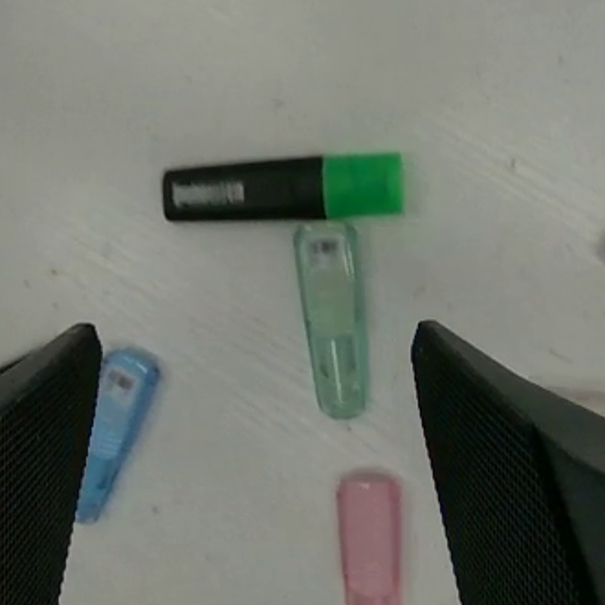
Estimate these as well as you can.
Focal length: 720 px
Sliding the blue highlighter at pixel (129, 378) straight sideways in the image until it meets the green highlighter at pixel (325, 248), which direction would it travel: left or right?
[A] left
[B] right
B
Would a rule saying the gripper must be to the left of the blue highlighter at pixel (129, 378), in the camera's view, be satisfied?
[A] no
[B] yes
A
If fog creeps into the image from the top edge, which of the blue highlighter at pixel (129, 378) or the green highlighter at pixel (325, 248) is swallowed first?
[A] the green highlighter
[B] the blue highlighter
A
